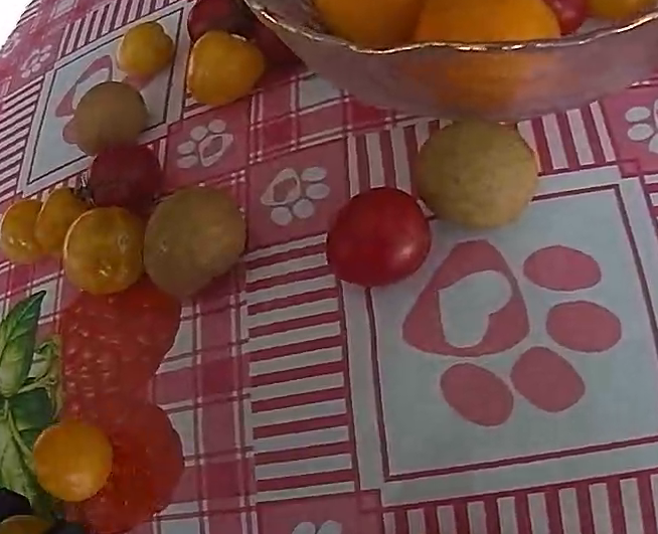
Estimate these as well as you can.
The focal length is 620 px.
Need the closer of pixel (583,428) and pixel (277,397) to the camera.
Pixel (583,428), I think.
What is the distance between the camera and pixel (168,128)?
0.198 m.
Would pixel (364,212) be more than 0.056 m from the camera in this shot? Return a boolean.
true
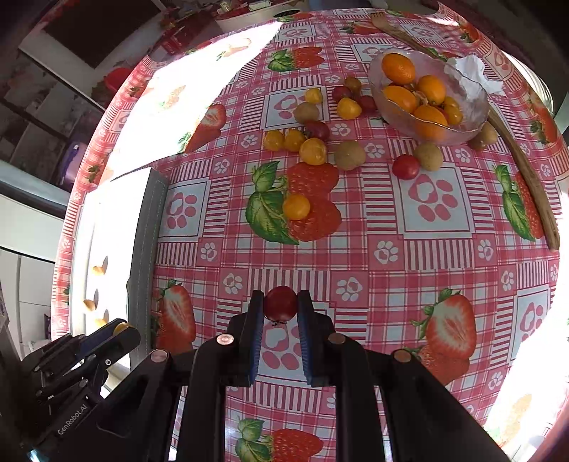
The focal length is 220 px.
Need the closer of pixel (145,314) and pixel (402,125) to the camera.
Pixel (402,125), I think.
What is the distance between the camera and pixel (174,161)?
0.253 m.
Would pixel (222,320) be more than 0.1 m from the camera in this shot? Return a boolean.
true
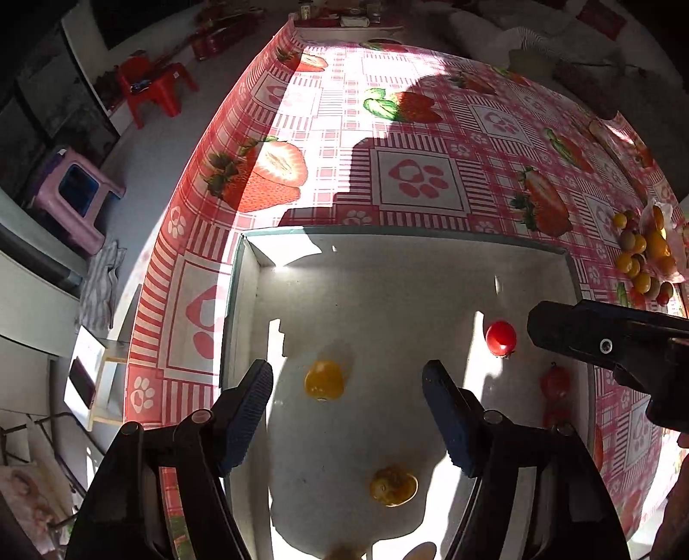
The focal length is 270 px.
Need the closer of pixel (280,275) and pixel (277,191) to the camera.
Pixel (280,275), I think.
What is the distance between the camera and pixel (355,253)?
0.149 m.
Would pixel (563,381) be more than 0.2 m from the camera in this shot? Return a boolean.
false
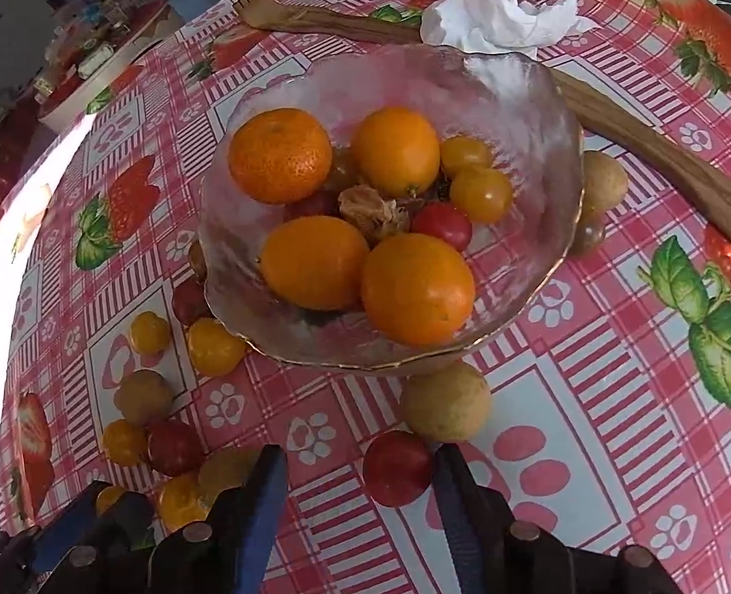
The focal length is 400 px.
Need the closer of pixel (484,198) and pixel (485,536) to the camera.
Pixel (485,536), I think.
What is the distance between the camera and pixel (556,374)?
0.120 m.
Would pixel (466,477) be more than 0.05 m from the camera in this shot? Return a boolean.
true
